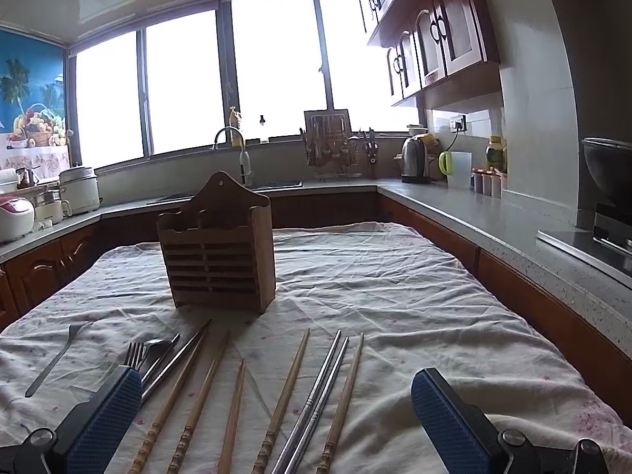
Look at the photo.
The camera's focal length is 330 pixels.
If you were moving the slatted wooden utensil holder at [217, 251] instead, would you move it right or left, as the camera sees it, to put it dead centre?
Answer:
right
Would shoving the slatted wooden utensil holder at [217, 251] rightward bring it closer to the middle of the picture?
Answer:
yes
